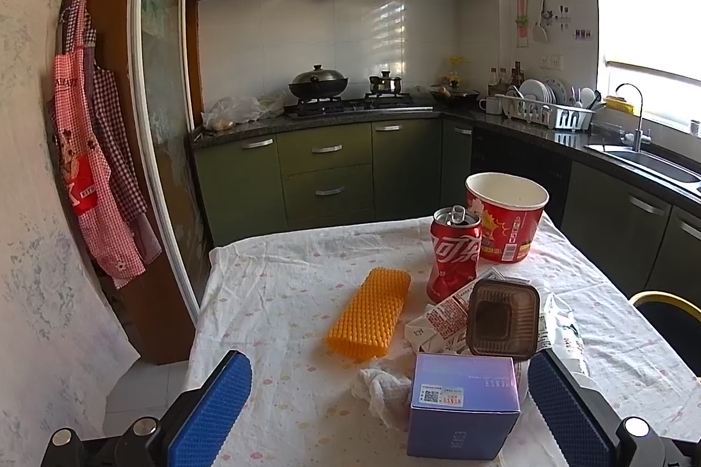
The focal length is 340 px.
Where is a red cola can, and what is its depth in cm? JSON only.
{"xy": [456, 235], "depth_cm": 36.4}
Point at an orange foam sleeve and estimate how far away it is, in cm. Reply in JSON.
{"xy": [361, 335], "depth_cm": 34.2}
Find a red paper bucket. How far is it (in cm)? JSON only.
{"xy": [512, 228], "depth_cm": 46.1}
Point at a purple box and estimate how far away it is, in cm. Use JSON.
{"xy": [465, 400], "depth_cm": 21.5}
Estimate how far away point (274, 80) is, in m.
1.717
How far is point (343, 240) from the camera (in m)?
0.538
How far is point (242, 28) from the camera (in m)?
1.496
